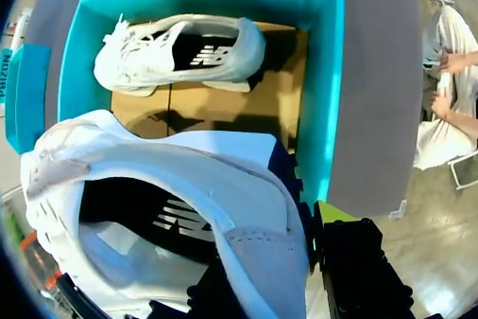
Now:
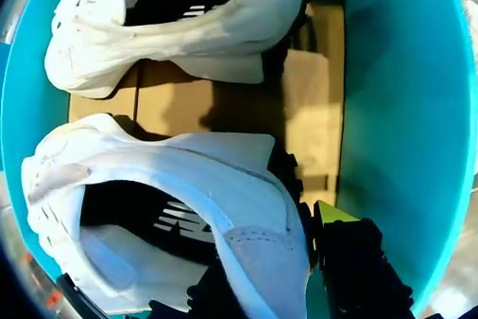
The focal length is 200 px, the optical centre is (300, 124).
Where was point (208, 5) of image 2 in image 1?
[215, 45]
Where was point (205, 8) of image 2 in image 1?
[214, 48]
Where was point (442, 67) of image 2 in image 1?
[324, 96]
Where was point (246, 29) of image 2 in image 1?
[235, 73]
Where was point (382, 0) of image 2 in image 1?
[318, 44]
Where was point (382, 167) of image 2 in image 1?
[307, 144]
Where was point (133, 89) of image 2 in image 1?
[167, 91]
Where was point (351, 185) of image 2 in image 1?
[299, 155]
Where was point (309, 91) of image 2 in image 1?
[278, 96]
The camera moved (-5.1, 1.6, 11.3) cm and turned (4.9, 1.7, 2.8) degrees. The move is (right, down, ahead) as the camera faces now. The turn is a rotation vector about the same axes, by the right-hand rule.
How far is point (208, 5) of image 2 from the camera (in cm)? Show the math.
In image 1: (215, 45)
Lens distortion: too large to triangulate
Depth by eye ≈ 12.4 cm
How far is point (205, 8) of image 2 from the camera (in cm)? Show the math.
In image 1: (214, 48)
Lens distortion: too large to triangulate
Depth by eye ≈ 12.3 cm
